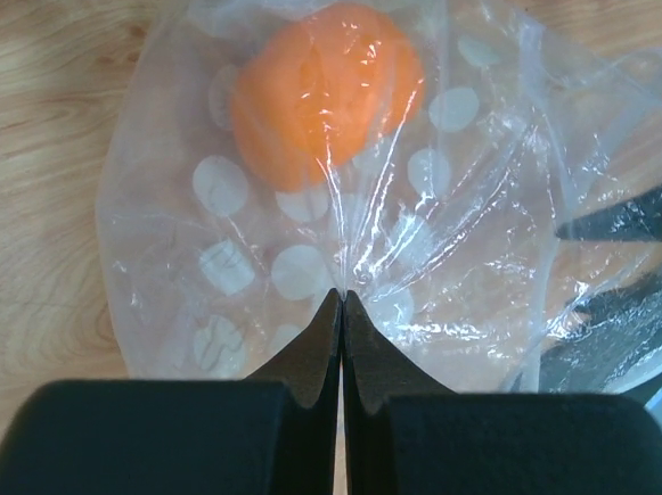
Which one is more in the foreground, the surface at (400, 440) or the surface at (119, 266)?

The surface at (400, 440).

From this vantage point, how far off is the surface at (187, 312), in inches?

Roughly 8.1in.

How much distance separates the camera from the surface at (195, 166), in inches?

Roughly 7.9in.

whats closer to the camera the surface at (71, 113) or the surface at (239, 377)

The surface at (71, 113).

